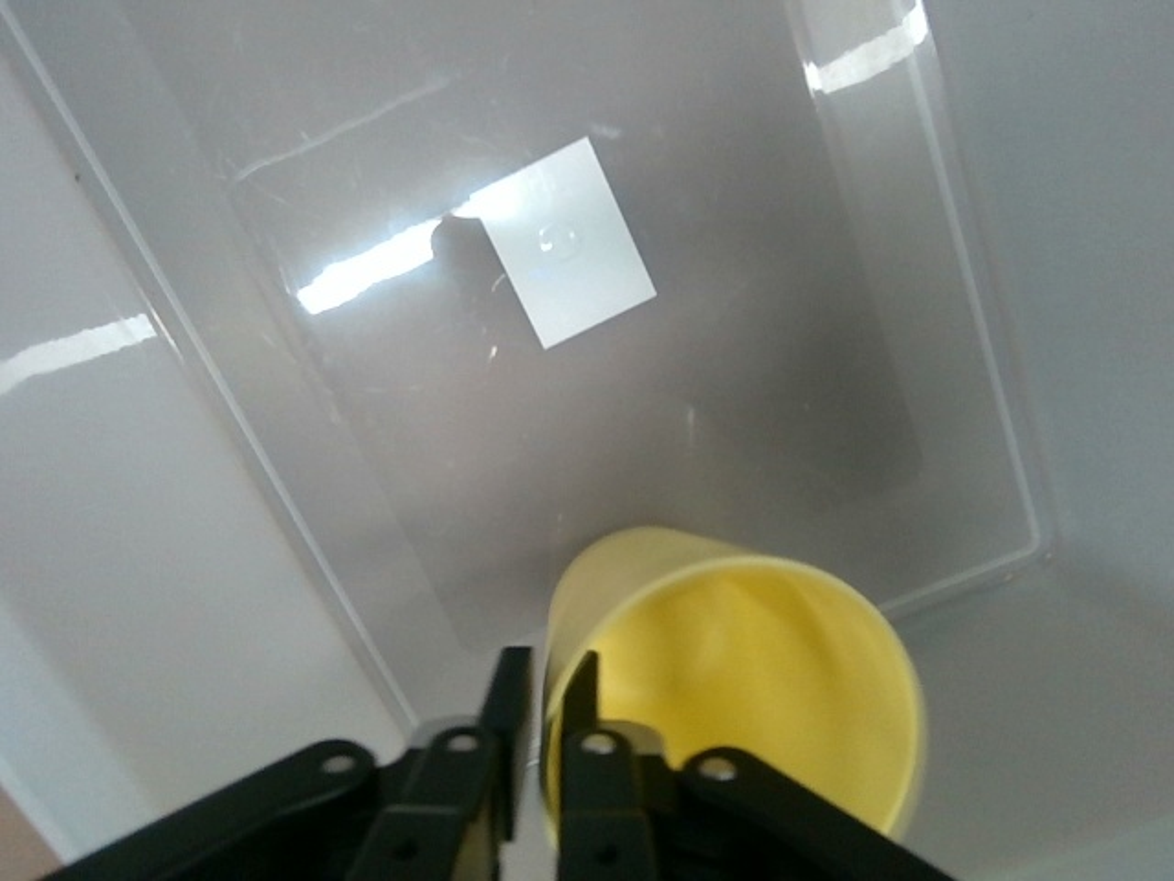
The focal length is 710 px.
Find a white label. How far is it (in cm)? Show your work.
Location: (571, 245)
Opposite edges: (526, 168), (603, 322)
Apparent size = sqrt((603 - 526)**2 + (322 - 168)**2) = 172 px
Actual size ~ 4.6 cm
Distance from the camera = focal length * actual size / apparent size = 710 * 4.6 / 172 = 19.0 cm
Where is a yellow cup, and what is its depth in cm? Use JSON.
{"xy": [743, 670], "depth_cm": 20.2}
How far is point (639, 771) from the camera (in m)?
0.111
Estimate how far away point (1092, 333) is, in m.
0.174
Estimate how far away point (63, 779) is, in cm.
12.7
